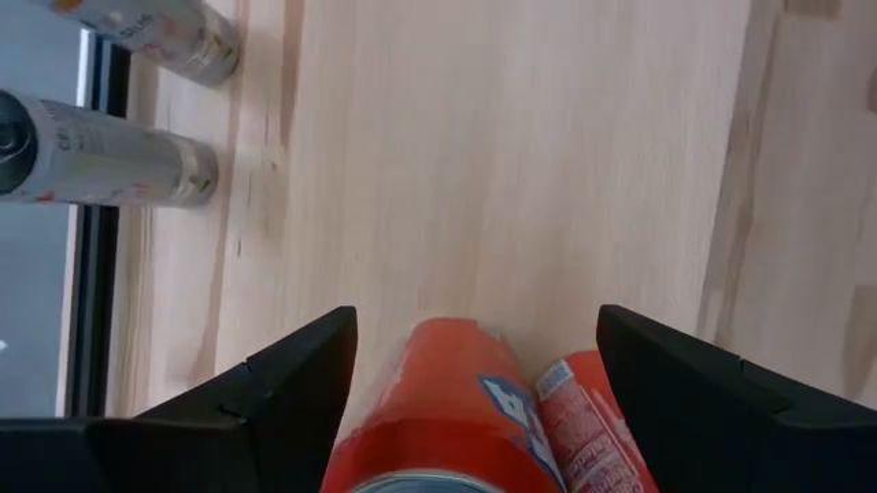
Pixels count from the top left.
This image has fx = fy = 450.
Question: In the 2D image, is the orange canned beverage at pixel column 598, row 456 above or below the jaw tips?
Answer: below

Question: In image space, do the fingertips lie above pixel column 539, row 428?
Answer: yes

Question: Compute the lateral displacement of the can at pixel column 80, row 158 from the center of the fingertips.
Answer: left: 20.1 cm

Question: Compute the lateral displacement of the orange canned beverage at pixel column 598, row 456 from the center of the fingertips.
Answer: right: 3.6 cm

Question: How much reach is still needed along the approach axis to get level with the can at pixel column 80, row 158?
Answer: 13.6 cm

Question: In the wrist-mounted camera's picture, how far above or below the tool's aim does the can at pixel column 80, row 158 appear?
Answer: up: 2.2 cm

